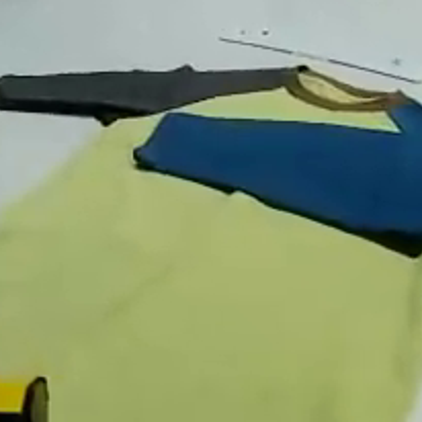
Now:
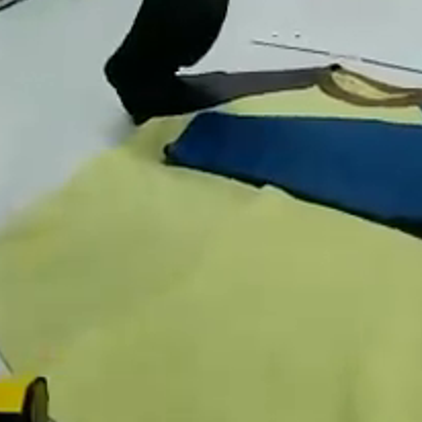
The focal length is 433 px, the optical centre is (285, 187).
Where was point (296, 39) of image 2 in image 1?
[263, 37]
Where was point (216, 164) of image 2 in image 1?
[185, 169]
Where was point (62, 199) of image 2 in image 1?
[31, 203]
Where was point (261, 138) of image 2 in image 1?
[229, 142]
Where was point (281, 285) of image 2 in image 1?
[253, 295]
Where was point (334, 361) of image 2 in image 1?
[308, 370]
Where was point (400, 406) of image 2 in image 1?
[371, 413]
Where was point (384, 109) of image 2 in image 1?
[351, 114]
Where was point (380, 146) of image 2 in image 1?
[347, 152]
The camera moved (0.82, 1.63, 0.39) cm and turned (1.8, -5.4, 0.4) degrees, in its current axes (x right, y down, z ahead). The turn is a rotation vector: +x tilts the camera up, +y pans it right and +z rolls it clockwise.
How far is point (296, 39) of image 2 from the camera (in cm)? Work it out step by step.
Match in image 1: (263, 37)
Lens distortion: too large to triangulate
Estimated depth ≈ 59.6 cm
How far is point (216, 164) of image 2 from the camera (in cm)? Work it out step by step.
Match in image 1: (185, 169)
Lens distortion: small
With the camera's turn undone = (185, 169) rotated by (-1.8, 5.4, -0.4) degrees = (227, 183)
Parallax in y = 183 - 164 = 19 px
Pixels from centre = 183 - 187 = -4 px
Depth = (focal length × move down - pixels from centre × move ahead) / parallax = (433 × 1.63 - (-4) × 0.39) / 19 = (705.79 - (-1.56)) / 19 = 707.35 / 19 = 37.2 cm
